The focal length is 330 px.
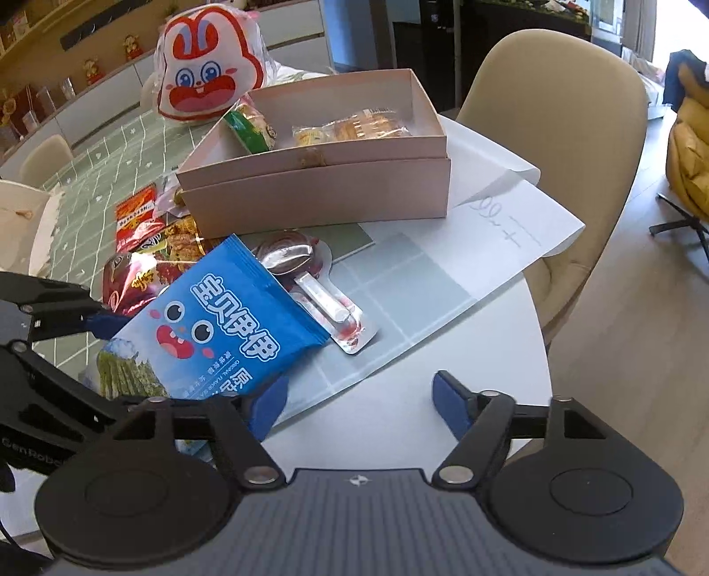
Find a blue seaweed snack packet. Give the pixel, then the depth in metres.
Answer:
[221, 324], 0.174 metres

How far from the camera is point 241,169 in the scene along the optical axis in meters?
0.21

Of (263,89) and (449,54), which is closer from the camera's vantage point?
(263,89)

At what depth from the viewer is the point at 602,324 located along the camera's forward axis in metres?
0.99

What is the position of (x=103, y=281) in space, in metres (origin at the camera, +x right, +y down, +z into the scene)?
(-0.231, -0.017, 0.235)

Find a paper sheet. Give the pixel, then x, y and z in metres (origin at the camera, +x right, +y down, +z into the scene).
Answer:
[510, 212], at (0.121, -0.069, 0.236)

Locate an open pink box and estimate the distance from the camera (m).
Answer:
[319, 200], 0.231 m

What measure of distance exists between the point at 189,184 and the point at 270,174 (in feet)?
0.22

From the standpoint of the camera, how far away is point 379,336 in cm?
18.8

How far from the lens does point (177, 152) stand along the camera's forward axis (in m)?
0.41

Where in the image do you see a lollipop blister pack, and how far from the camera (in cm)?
[309,274], 22.2 cm

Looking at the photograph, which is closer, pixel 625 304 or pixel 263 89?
pixel 263 89

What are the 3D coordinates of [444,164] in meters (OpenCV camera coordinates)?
(0.058, -0.091, 0.204)

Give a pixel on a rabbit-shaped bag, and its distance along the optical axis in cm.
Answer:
[204, 79], 40.1 cm

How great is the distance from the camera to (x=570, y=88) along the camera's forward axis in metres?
0.40

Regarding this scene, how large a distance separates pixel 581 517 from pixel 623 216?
1.93m

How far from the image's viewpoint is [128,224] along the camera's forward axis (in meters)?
0.29

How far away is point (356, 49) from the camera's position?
268.5cm

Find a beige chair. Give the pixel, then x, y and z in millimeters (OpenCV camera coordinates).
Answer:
(554, 133), at (353, -299, 461)

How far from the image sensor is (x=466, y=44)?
1.69 metres

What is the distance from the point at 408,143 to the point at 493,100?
53.7 centimetres

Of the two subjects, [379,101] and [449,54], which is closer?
[379,101]

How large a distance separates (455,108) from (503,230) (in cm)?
245.7
